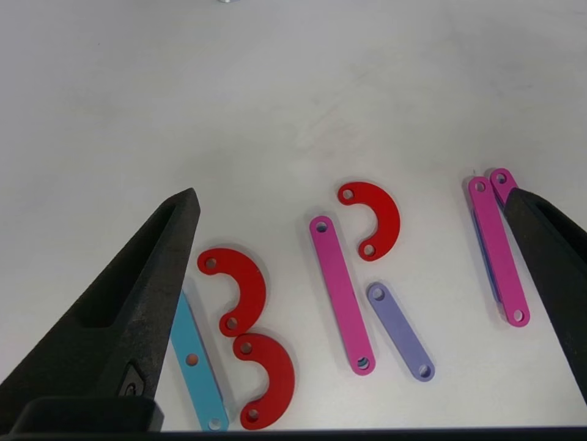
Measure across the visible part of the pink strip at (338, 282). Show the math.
Actual span ≈ 13.1 cm
Edge pixels: (318, 217), (366, 374)
Span in pixels = √((366 − 318)² + (374 − 217)²) = 164 px
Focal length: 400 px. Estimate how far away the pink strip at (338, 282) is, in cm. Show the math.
Depth = focal length × actual span ÷ span in pixels = 400 × 13.1 ÷ 164 = 32.0 cm
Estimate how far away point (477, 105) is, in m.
0.37
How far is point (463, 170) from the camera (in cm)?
35.3
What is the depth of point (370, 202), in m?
0.34
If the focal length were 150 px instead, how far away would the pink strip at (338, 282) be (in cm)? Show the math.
Depth = focal length × actual span ÷ span in pixels = 150 × 13.1 ÷ 164 = 12.0 cm
